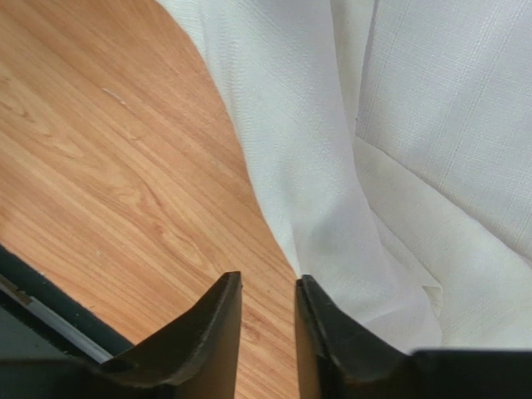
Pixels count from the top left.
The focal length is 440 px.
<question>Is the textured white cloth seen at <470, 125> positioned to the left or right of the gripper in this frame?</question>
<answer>right</answer>
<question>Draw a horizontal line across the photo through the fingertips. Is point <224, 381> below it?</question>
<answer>yes</answer>
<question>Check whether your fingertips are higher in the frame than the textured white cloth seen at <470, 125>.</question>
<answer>no</answer>
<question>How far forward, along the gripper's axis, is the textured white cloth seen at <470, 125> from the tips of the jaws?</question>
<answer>6.0 cm</answer>
